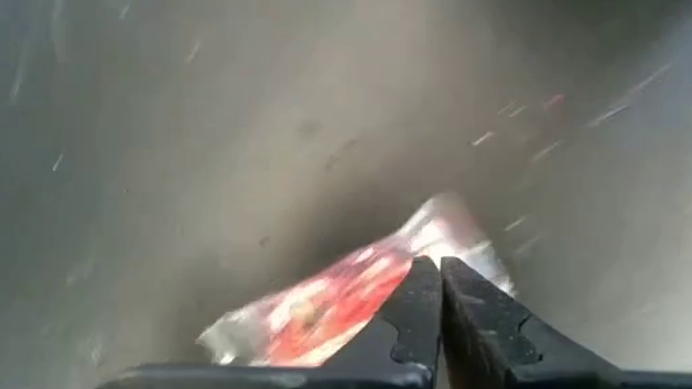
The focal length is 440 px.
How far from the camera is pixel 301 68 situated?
138mm

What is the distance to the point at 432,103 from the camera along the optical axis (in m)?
0.138

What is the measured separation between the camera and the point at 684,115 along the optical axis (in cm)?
14.1

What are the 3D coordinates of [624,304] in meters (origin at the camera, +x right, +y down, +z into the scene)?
(0.091, 0.036, 0.135)

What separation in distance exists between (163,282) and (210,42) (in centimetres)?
7.3

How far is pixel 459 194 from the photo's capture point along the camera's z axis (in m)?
0.136

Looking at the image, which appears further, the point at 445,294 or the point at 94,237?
the point at 94,237

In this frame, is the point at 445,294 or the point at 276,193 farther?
the point at 276,193

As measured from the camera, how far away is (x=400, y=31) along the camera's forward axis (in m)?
0.140

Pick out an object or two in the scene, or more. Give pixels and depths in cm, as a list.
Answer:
- reddish candy (331, 309): 12.8 cm

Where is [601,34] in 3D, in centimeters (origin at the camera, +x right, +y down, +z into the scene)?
(8.7, -5.4, 14.2)

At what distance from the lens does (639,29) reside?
0.469ft

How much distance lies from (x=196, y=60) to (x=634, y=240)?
5.93 inches

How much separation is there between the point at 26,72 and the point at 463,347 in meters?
0.142

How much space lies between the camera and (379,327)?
0.069 m

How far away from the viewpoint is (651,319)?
0.135m

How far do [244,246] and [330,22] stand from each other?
0.074 m
